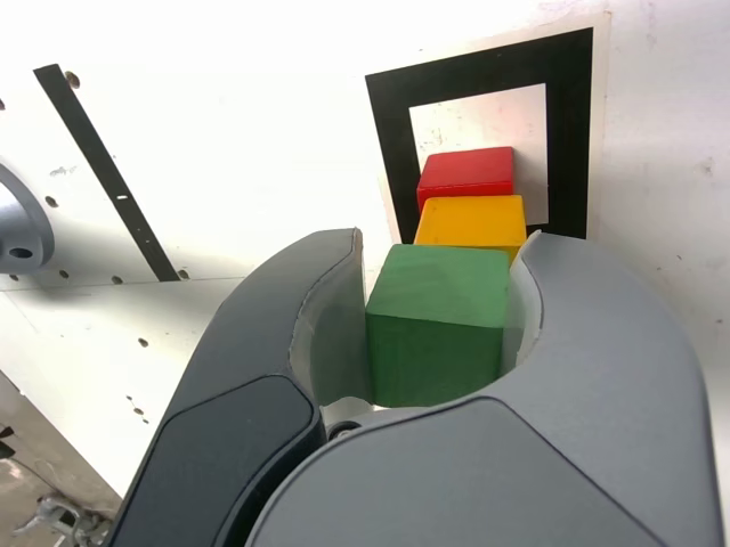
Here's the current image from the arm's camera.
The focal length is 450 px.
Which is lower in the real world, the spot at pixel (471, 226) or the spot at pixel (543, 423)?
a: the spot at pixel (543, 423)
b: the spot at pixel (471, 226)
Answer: b
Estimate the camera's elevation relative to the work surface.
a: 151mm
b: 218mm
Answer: b
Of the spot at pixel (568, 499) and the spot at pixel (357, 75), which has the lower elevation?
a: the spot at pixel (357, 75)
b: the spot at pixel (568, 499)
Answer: a
